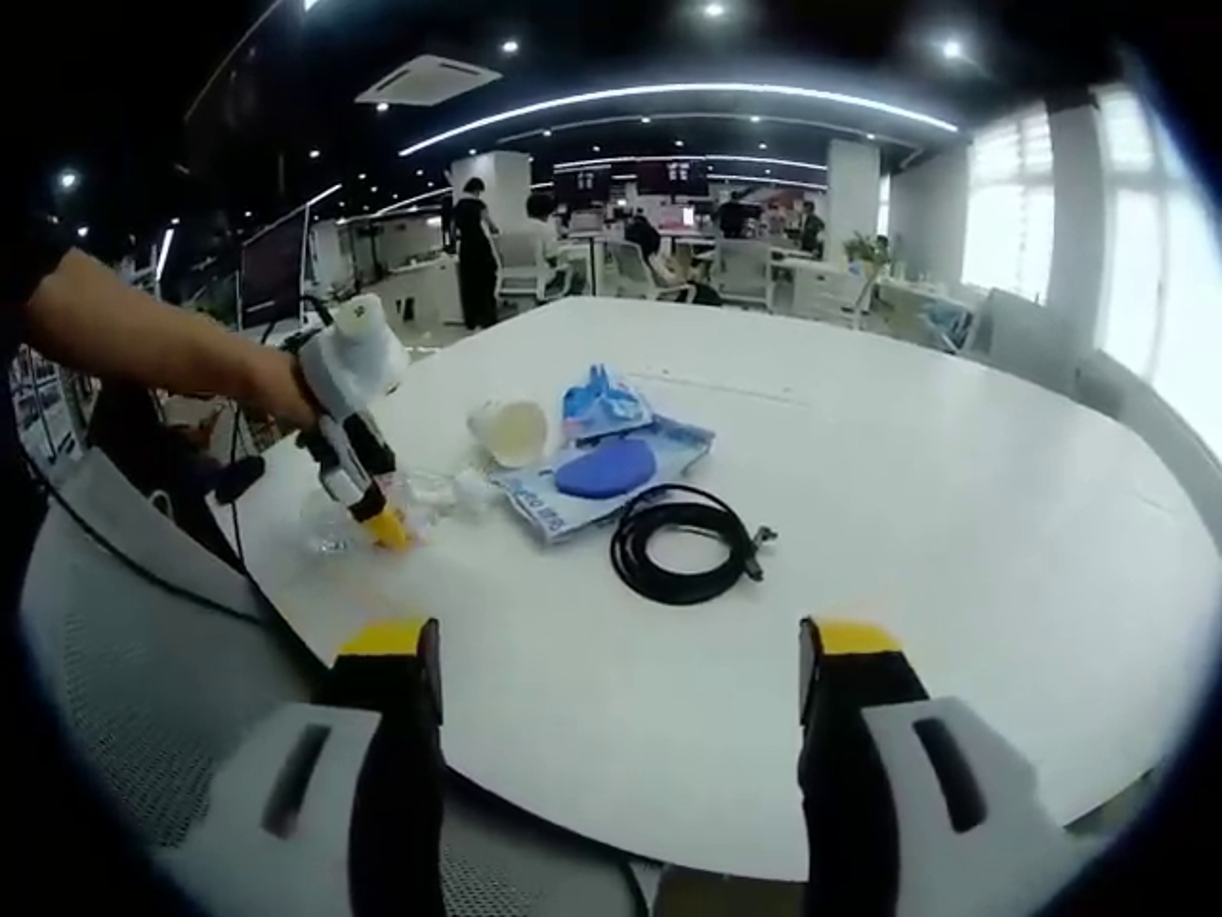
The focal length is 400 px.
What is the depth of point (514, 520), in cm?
35.1
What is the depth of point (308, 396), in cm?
22.0
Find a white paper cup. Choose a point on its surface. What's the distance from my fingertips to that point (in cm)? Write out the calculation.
Where the fingertips would meet: pixel (651, 614), depth ≈ 12.8 cm
White paper cup: pixel (510, 428), depth ≈ 40.4 cm
Forward = object depth − fingertip depth = 40.4 − 12.8 = 27.6 cm
Right of the fingertips ≈ -12.1 cm
Down from the fingertips ≈ -7.7 cm
Straight-line distance = √(forward² + right² + down²) = √(27.6² + (-12.1)² + (-7.7)²) = 31.1 cm
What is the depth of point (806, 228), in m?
4.559
